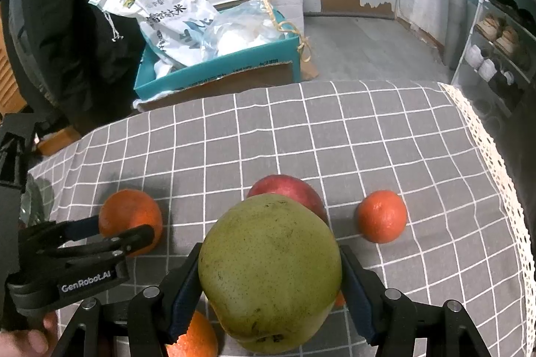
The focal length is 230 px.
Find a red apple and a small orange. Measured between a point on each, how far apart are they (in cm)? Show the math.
Red apple: pixel (293, 187), depth ≈ 16.4 cm
Small orange: pixel (381, 216), depth ≈ 16.2 cm
Difference across the image ≈ 7.2 cm
Depth difference = 16.4 - 16.2 = 0.2 cm
Straight-line distance = √(difference across the image² + depth difference²) = √(7.2² + 0.2²) = 7.2 cm
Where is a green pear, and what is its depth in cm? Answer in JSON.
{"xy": [271, 276], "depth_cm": 7.1}
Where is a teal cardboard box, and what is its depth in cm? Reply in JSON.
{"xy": [215, 70], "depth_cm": 38.8}
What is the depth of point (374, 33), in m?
1.03
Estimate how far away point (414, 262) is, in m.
0.17
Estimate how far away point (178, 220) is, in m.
0.22
